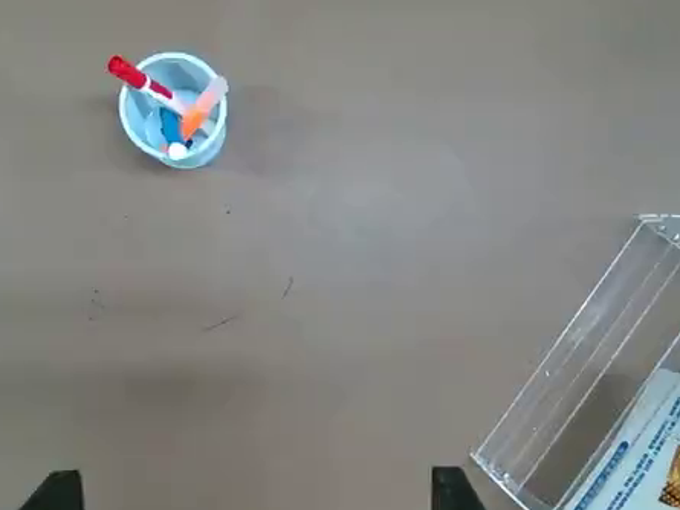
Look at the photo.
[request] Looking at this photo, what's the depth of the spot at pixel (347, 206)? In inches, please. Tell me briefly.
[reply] About 24.1 inches.
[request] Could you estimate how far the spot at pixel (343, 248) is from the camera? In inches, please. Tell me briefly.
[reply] About 24.1 inches.
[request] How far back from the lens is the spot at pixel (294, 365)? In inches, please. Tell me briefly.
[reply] Roughly 24.0 inches from the viewpoint.
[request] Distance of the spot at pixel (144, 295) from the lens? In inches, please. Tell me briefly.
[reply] The camera is 23.2 inches from the spot at pixel (144, 295).
